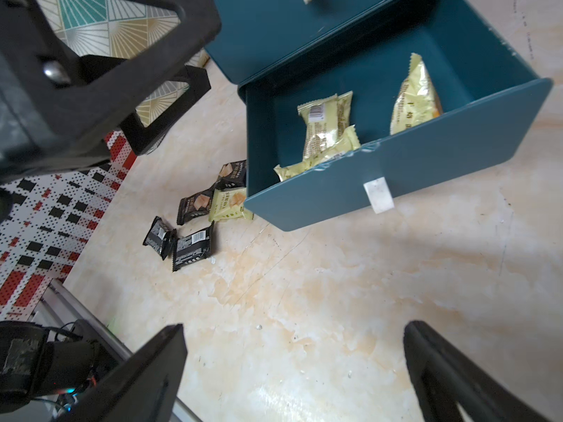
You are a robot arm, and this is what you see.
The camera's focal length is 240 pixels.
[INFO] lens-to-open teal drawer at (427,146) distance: 142 mm
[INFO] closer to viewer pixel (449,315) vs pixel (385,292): pixel (449,315)
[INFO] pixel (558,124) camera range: 218 mm
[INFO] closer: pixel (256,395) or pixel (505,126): pixel (505,126)
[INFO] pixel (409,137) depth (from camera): 134 mm
